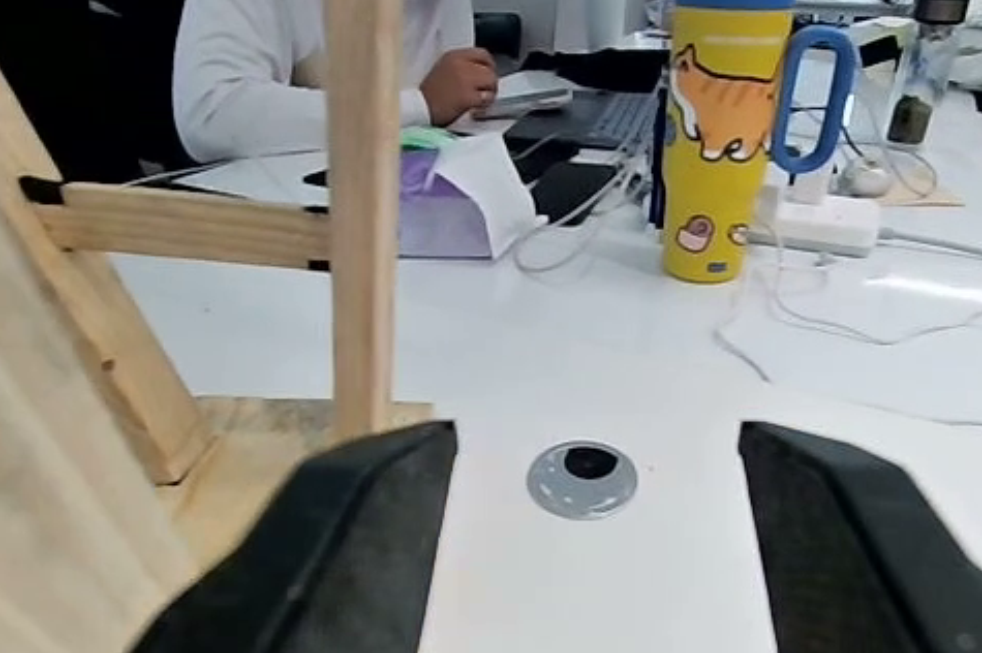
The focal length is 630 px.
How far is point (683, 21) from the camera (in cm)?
43.3
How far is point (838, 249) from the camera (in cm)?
57.6
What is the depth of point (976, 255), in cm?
57.9
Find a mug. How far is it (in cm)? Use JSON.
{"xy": [737, 58], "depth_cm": 42.6}
